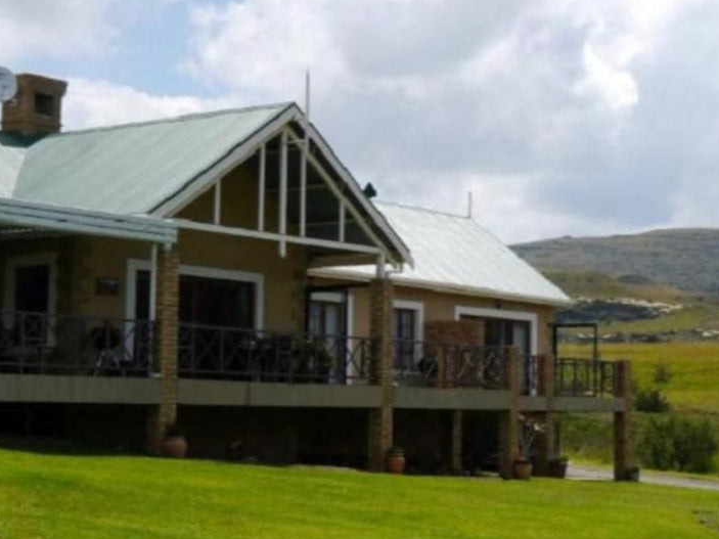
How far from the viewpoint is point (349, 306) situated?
3463cm

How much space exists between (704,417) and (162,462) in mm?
39824

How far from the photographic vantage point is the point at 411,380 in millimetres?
33141

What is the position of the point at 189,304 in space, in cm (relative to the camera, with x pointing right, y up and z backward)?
(-294, -60, -2927)

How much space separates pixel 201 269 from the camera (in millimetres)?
29155

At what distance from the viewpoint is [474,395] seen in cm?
3192

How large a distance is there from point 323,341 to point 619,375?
9.16m

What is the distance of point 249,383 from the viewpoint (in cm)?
2705

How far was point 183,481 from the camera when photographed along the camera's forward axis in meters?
20.2

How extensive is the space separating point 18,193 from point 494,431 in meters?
13.2

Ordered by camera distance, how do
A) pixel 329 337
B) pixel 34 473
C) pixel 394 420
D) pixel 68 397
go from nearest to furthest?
pixel 34 473 → pixel 68 397 → pixel 329 337 → pixel 394 420

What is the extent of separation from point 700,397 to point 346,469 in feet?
152

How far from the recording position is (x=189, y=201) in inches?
1038

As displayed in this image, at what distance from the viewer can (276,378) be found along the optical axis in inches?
1150

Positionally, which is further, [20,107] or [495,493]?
[20,107]

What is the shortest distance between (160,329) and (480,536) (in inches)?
341

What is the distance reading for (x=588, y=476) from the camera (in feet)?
126

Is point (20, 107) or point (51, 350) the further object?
point (20, 107)

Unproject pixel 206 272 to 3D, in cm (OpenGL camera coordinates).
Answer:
(-266, -5, -2924)

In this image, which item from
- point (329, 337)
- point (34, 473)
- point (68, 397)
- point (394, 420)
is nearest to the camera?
point (34, 473)

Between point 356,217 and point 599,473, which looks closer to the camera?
point 356,217

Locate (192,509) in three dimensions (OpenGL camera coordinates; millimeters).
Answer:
(-1719, -2477, -17447)

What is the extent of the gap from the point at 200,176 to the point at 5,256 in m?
3.86
